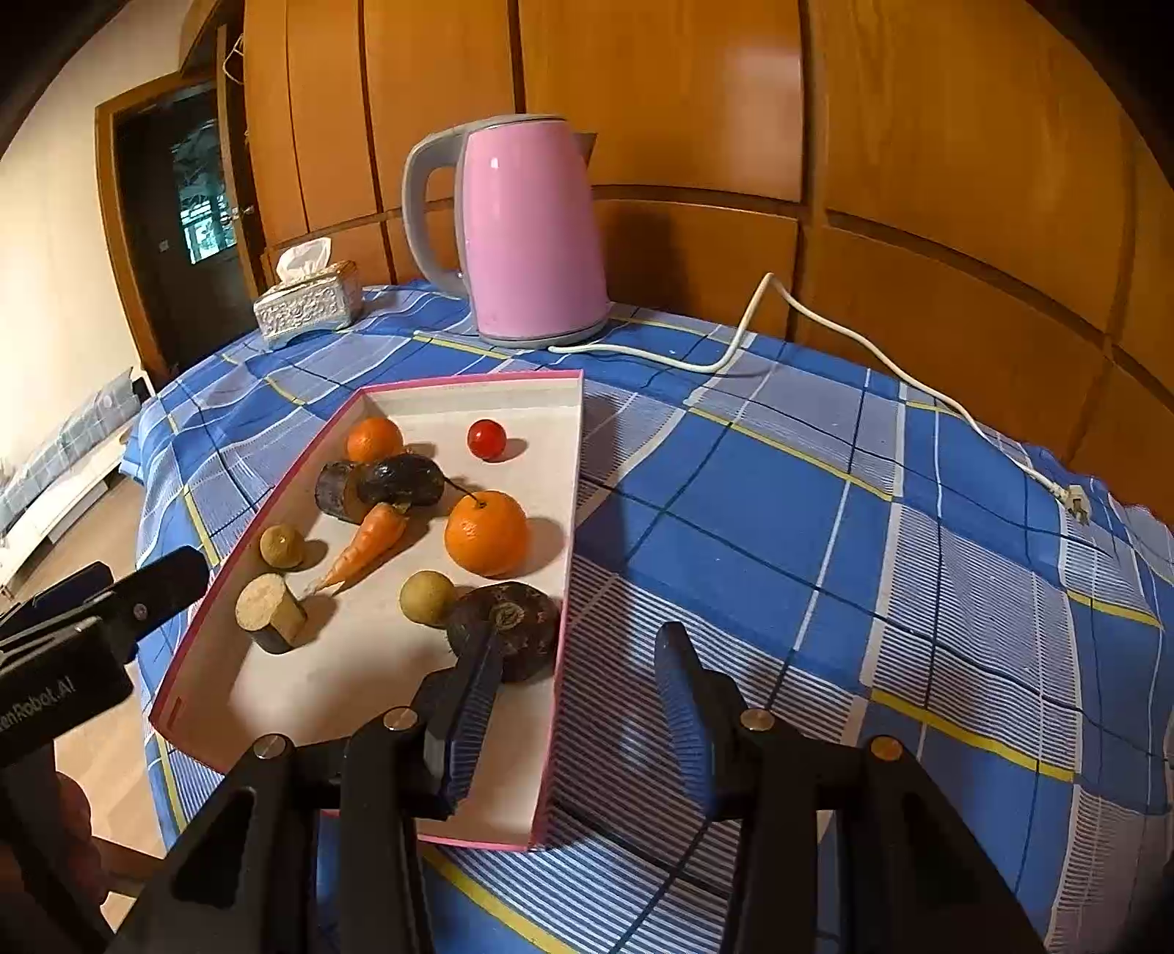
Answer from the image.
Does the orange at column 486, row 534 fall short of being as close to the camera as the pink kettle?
no

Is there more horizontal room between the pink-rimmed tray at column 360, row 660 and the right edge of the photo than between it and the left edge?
yes

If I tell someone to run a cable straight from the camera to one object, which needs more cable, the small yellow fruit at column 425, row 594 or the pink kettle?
the pink kettle

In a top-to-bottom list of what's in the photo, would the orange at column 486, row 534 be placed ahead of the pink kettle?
no

